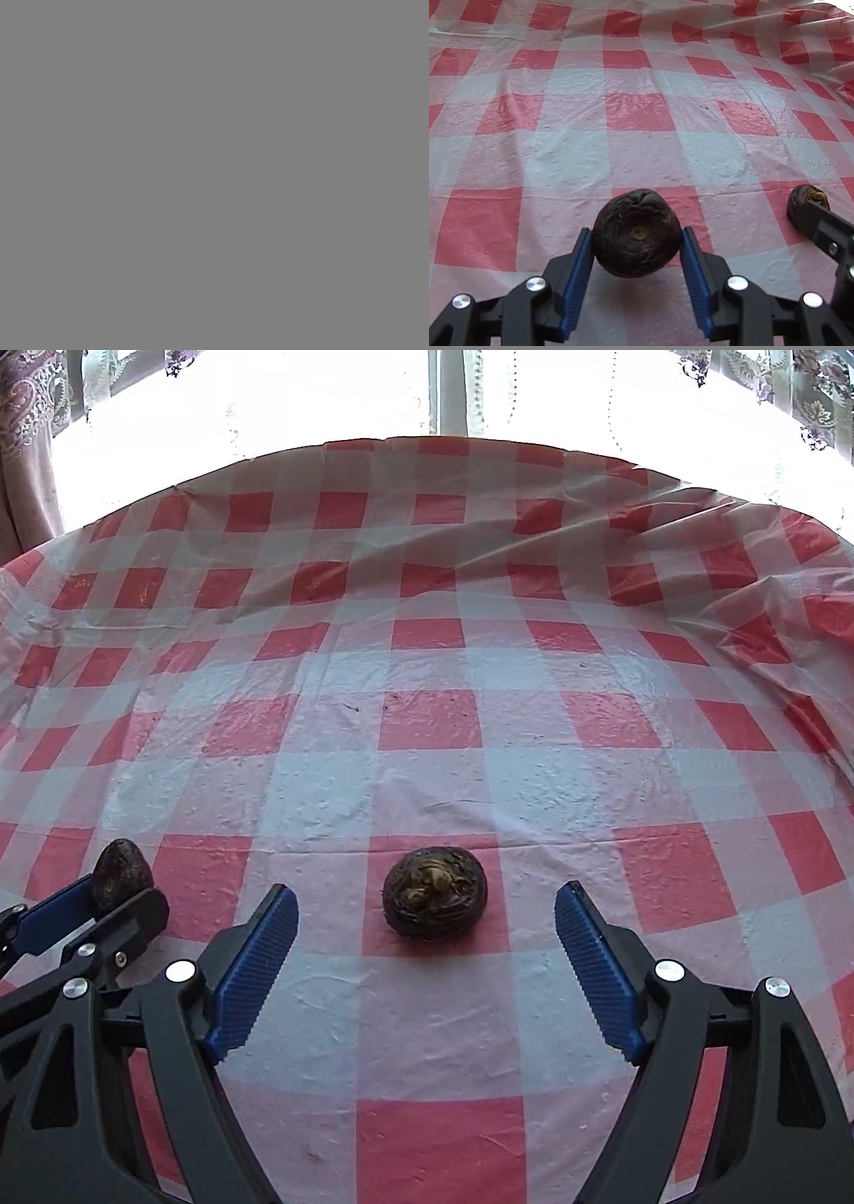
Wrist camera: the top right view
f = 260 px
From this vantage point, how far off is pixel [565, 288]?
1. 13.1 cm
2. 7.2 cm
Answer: 2
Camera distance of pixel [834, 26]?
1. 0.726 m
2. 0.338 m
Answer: 2
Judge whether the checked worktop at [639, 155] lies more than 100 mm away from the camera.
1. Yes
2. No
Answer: 1
